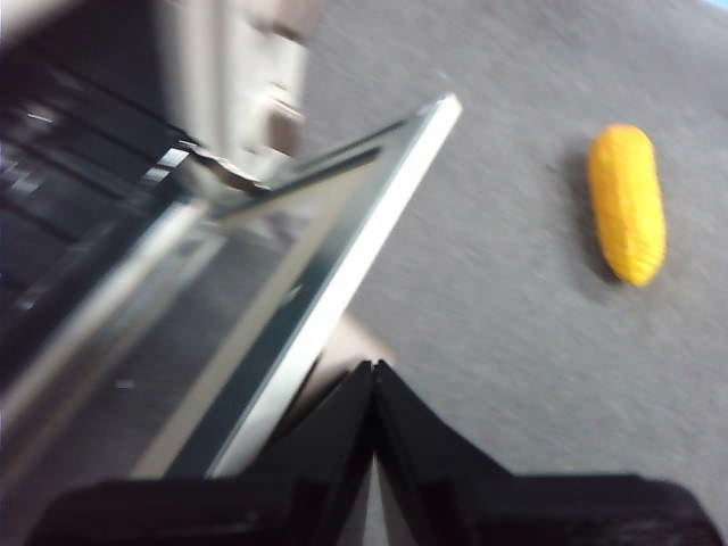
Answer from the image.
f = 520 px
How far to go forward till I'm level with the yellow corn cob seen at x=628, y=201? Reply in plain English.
The forward offset of the yellow corn cob seen at x=628, y=201 from the gripper's fingertips along the tool axis is 24.8 centimetres.

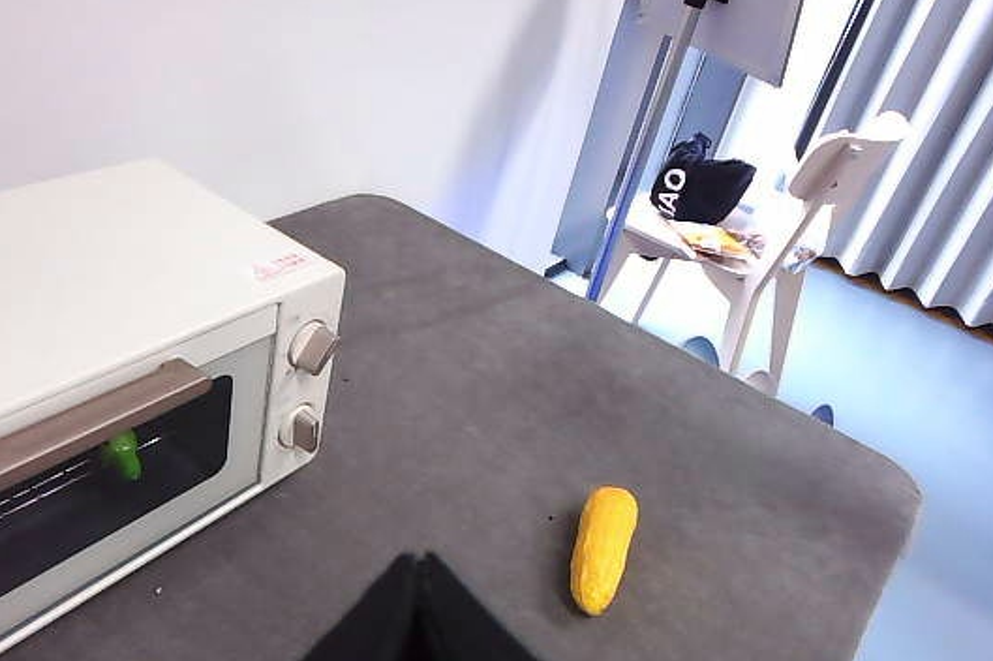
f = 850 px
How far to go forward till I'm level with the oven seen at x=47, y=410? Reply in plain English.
The forward offset of the oven seen at x=47, y=410 from the gripper's fingertips along the tool axis is 30.4 centimetres.

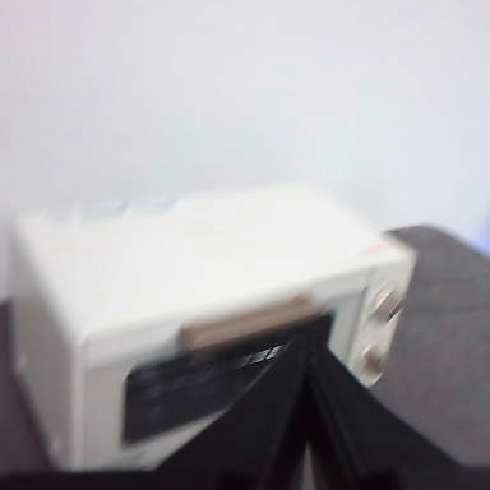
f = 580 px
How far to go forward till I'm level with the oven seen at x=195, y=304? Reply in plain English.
The forward offset of the oven seen at x=195, y=304 from the gripper's fingertips along the tool axis is 32.4 centimetres.

